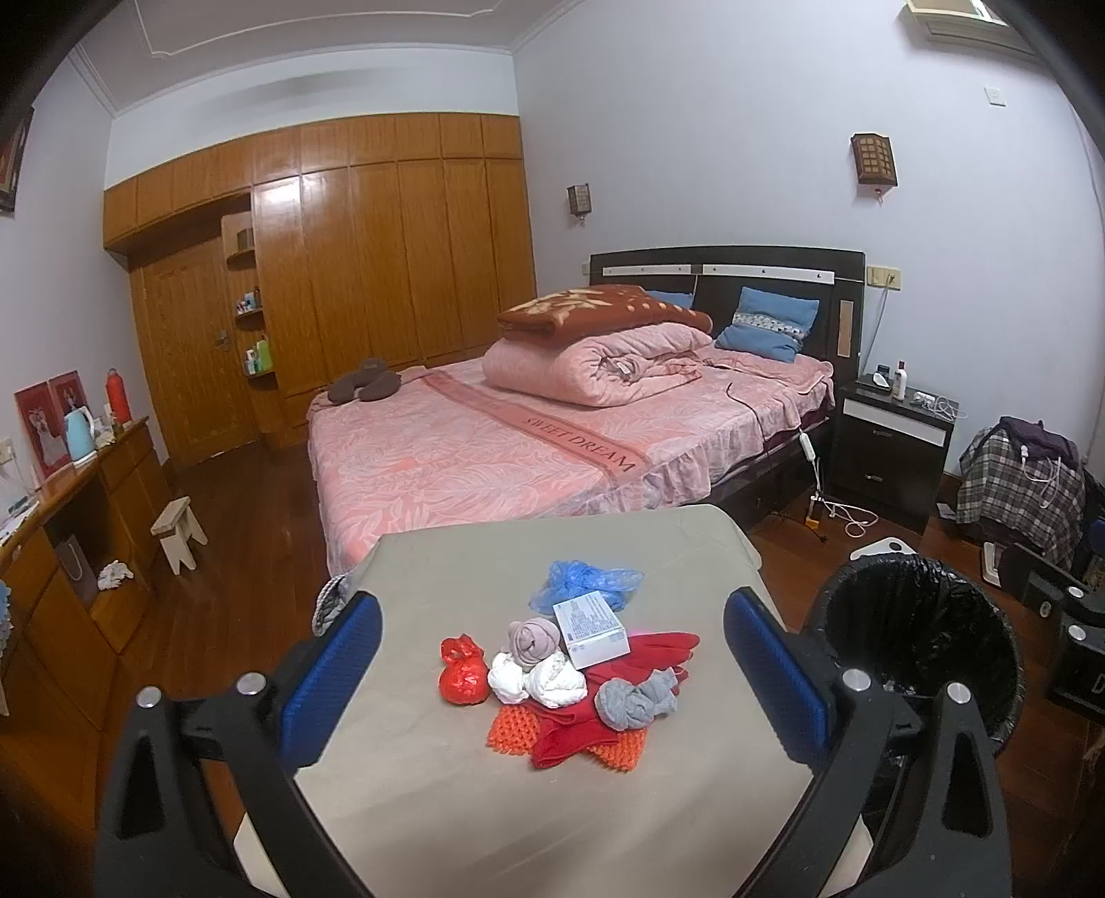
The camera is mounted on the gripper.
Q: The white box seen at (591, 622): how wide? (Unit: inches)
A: Around 2.2 in across.
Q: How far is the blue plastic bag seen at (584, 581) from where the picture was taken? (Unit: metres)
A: It's roughly 0.498 m from the lens.
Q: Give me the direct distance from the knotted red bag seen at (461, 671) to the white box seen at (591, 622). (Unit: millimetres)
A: roughly 138 mm
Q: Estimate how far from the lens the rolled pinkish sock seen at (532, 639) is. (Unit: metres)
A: Looks like 0.350 m.
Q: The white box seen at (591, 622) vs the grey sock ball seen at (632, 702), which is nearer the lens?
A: Closer: the grey sock ball
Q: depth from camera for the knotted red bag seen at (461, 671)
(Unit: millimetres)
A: That's 380 mm.
